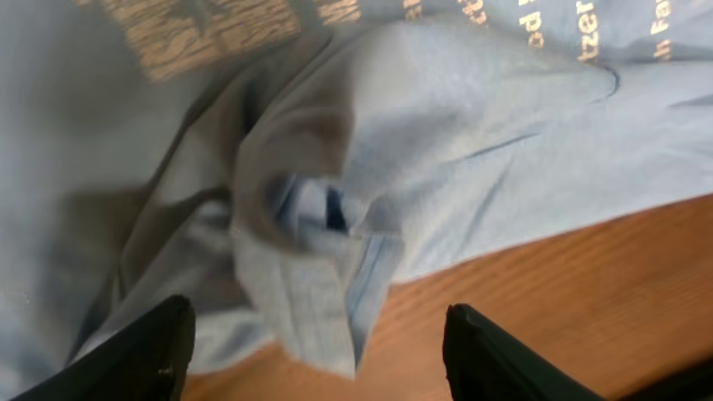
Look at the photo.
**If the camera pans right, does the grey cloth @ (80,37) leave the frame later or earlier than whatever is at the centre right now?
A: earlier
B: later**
A

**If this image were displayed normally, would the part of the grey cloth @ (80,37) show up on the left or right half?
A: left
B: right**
A

